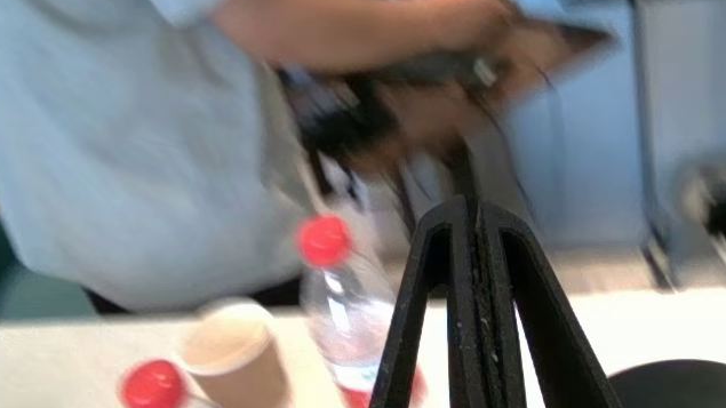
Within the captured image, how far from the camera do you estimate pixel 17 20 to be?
2.283 feet

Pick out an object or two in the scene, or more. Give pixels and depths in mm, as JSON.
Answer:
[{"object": "tan paper cup", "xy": [233, 375], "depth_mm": 569}]

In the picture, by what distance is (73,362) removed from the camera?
79.0 centimetres

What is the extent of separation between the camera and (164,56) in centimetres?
73.3

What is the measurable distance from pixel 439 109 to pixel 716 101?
88.3 centimetres

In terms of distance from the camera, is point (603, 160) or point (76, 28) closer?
point (76, 28)

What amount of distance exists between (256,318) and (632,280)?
1.52 m

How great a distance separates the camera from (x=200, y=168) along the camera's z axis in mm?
794

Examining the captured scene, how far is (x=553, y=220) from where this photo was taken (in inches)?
77.73

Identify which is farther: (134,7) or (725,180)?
(725,180)

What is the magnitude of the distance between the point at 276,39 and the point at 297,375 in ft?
1.02

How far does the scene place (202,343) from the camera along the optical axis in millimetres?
593

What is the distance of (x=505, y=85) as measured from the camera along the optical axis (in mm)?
1141

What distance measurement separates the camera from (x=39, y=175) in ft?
2.60

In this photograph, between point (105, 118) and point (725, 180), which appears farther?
point (725, 180)

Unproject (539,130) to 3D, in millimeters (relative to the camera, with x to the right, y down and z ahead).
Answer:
(433, -178, 1814)

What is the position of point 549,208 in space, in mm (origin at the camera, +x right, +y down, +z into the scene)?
(498, 12, 1956)

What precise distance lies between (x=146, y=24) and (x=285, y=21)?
0.423ft
